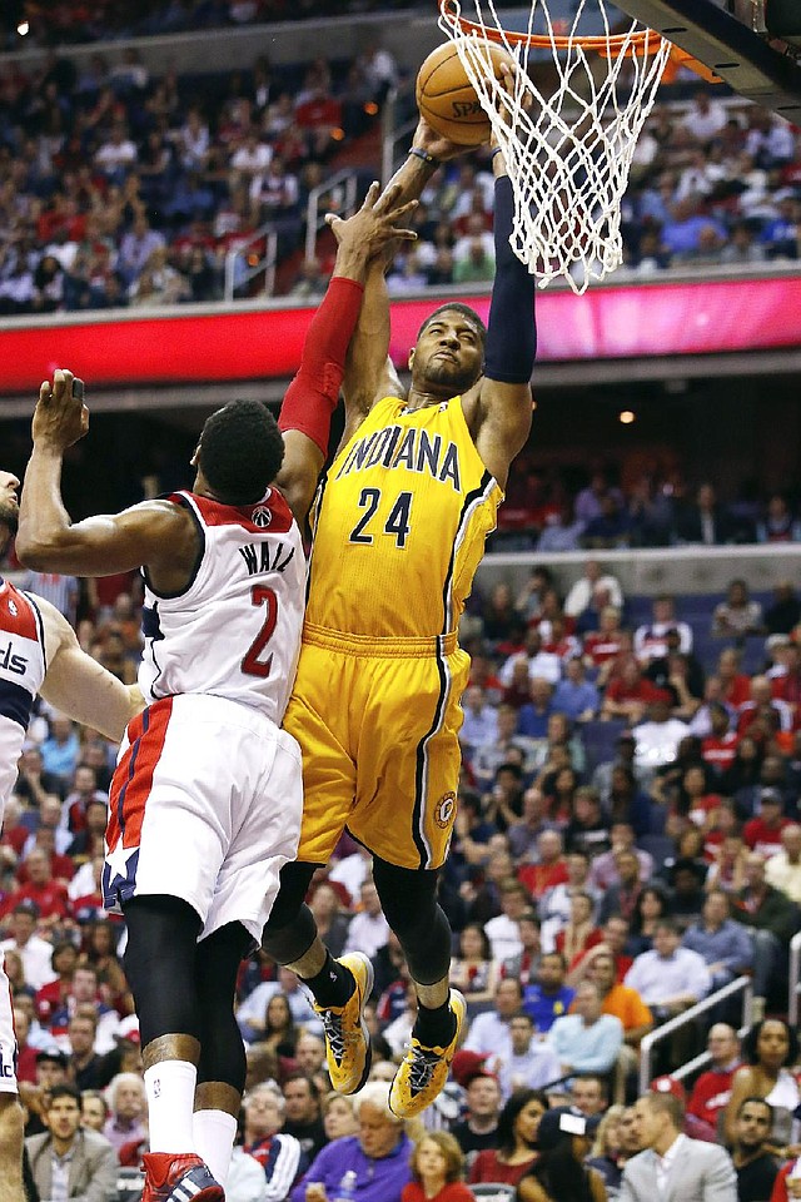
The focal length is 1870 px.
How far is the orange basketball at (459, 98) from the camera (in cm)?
603.1
